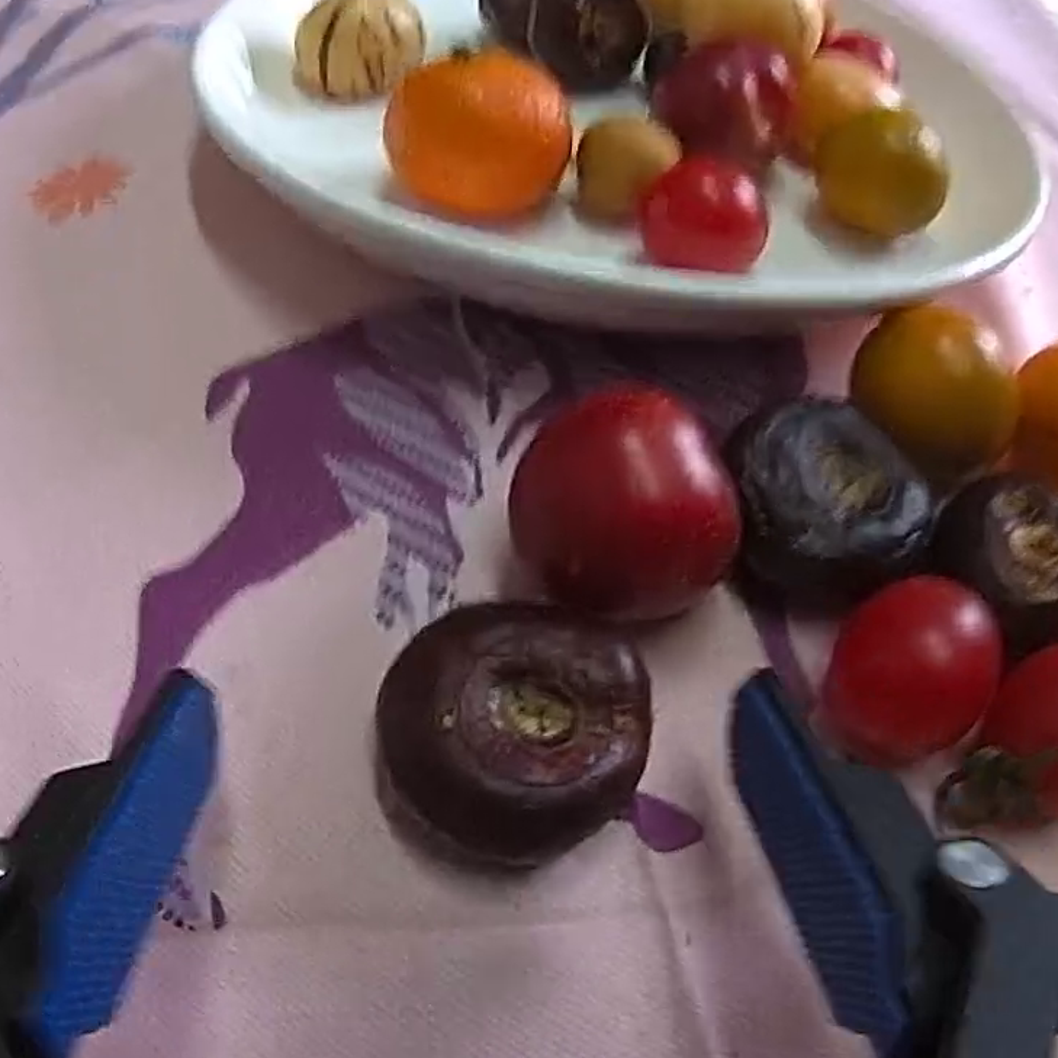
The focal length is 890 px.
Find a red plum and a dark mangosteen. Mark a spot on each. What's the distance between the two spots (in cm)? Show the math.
Red plum: pixel (623, 501), depth ≈ 13.3 cm
Dark mangosteen: pixel (514, 733), depth ≈ 12.2 cm
Difference across the image ≈ 3.7 cm
Depth difference = 13.3 − 12.2 = 1.1 cm
Distance = √(difference across the image² + depth difference²) = √(3.7² + 1.1²) = 3.9 cm
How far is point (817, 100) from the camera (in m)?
0.23
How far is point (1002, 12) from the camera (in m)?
0.37
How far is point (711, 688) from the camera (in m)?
0.15
